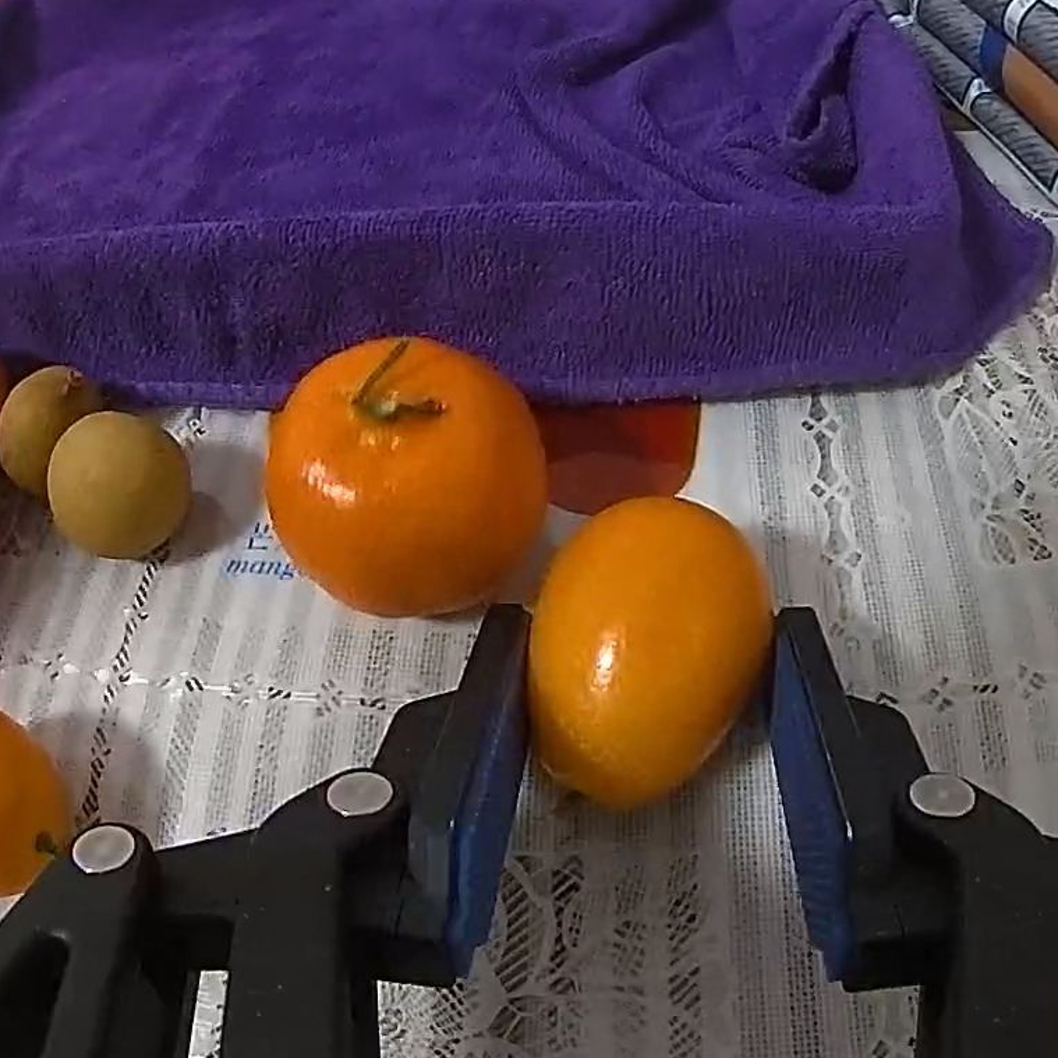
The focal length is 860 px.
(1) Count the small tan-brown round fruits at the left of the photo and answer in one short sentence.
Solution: There are two small tan-brown round fruits.
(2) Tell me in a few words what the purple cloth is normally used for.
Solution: Drying or wiping things
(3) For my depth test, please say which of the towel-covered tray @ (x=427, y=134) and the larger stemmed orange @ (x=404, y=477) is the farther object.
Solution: towel-covered tray
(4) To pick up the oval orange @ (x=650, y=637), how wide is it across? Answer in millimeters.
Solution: 30
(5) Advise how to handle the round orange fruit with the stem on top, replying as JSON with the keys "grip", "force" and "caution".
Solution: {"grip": "close the jaws around opposite sides of the fruit at its widest part", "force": "gentle", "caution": "avoid squeezing hard enough to bruise the skin or catching the stem"}
